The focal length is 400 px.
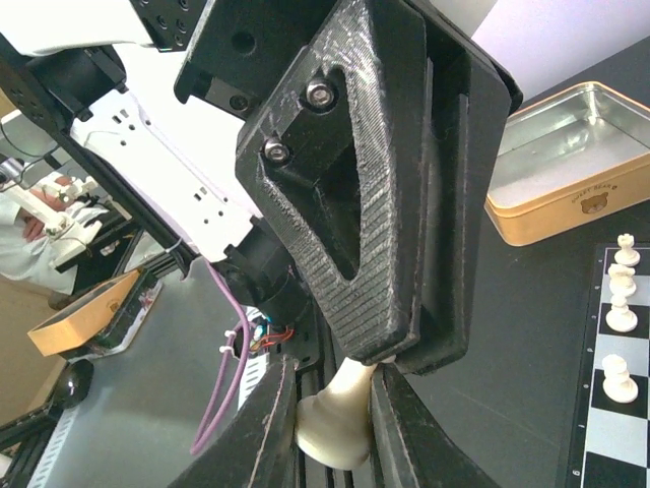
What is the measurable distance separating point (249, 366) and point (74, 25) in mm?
404

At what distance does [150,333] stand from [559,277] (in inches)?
25.38

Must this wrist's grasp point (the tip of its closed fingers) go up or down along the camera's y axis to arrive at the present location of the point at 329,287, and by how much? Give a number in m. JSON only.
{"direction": "up", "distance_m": 0.024}

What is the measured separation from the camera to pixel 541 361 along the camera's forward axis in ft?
1.11

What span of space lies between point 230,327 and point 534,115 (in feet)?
1.73

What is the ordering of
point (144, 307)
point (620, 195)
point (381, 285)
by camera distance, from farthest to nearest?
1. point (144, 307)
2. point (620, 195)
3. point (381, 285)

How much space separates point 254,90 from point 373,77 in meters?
0.05

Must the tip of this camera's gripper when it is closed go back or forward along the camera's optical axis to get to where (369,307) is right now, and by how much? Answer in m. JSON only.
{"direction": "back", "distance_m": 0.021}

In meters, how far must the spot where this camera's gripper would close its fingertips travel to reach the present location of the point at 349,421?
0.01

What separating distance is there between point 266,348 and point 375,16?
0.48m

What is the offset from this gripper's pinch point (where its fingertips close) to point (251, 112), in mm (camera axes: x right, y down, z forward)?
(-25, -75, 30)

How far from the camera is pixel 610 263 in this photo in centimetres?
35.4

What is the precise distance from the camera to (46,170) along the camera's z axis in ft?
2.60

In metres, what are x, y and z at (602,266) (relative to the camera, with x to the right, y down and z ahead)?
(0.255, 0.020, 0.355)

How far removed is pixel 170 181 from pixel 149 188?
0.075 feet

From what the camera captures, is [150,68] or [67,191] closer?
[150,68]

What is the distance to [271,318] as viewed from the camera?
507 millimetres

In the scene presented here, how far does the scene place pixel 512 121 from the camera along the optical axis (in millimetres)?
536

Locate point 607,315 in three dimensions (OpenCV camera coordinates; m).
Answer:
(0.235, 0.058, 0.321)

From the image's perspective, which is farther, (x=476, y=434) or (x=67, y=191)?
(x=67, y=191)

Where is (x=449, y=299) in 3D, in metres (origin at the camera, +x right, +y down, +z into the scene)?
(0.026, 0.011, 0.080)

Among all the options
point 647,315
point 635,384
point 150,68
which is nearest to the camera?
point 635,384

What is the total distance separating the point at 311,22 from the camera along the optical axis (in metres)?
0.10

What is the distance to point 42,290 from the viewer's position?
123.8 centimetres

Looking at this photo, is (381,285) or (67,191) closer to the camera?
(381,285)

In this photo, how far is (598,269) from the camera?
355 mm

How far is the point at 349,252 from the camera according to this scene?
0.303 feet
